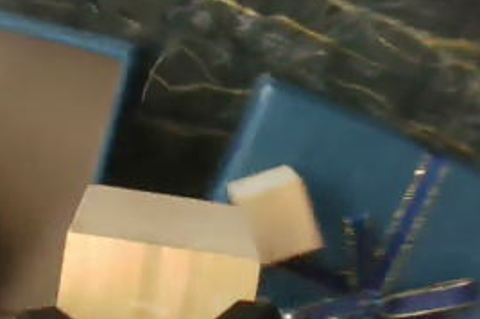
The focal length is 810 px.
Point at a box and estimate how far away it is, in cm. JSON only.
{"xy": [22, 108], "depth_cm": 37.1}
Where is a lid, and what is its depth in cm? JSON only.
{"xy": [425, 244], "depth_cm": 33.7}
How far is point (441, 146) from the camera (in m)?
0.366
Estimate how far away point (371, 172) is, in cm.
33.6
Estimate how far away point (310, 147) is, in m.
0.336
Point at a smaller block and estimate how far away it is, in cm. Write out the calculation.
Location: (274, 215)
Edges: (261, 173), (289, 256)
Apparent span = sqrt((289 - 261)**2 + (256 - 173)**2) = 88 px
Actual span ~ 3.4 cm
Distance from the camera = focal length * actual span / apparent span = 810 * 3.4 / 88 = 31.3 cm
